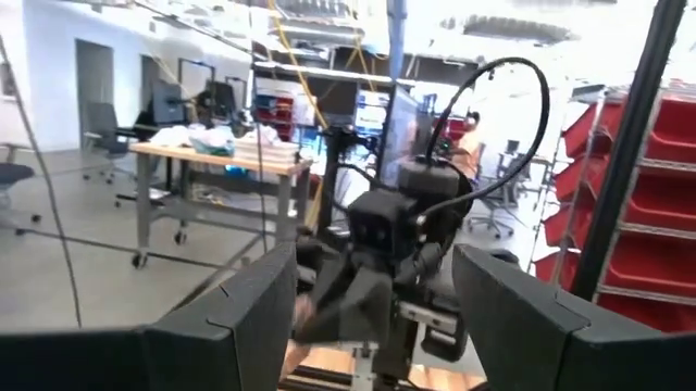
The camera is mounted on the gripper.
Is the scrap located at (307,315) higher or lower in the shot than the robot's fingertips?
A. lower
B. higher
A
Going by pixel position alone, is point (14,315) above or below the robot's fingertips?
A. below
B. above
A
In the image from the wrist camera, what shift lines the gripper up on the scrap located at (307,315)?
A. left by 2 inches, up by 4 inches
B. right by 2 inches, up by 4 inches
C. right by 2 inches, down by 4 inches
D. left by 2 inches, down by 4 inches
D
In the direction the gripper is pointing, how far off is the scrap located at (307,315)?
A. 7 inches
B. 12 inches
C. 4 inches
C
